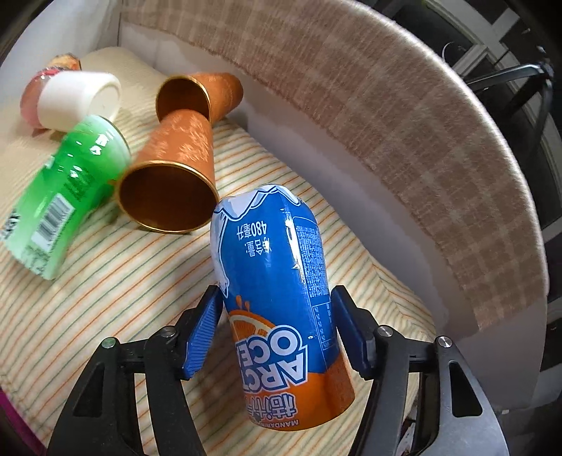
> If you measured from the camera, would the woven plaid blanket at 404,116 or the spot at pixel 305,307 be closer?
It looks like the spot at pixel 305,307 is nearer.
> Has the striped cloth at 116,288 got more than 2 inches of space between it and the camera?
yes
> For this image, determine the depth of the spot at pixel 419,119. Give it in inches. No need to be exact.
Estimated at 5 inches.
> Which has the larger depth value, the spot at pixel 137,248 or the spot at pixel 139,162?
The spot at pixel 137,248 is deeper.
